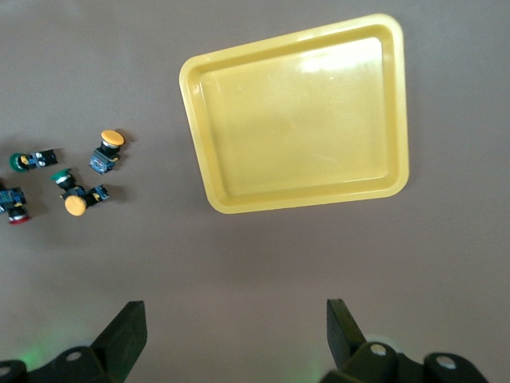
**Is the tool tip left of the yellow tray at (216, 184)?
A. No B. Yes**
A. No

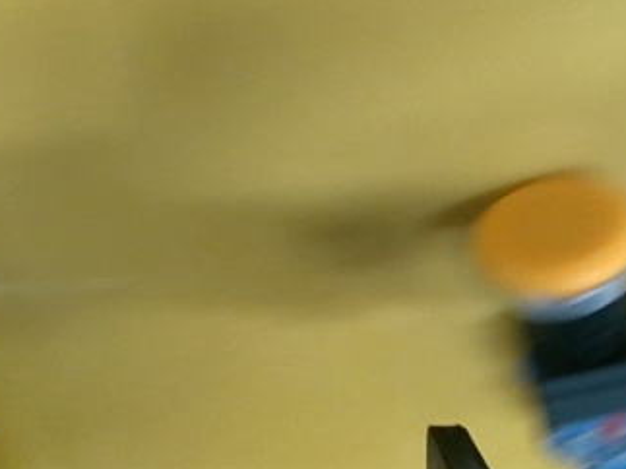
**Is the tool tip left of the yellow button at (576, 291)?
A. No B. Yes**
B. Yes

